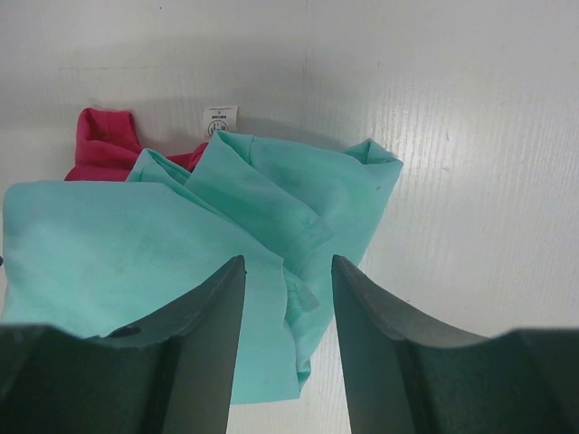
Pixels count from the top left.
the spot at <503, 68> vs the spot at <415, 271> nearer: The spot at <503, 68>.
range to the spot at <516, 208>: 258 millimetres.
the spot at <516, 208> → the spot at <420, 299> length: 101 millimetres.
viewer distance to the spot at <374, 344>: 77 millimetres.
estimated depth of the spot at <50, 49>: 259 millimetres.
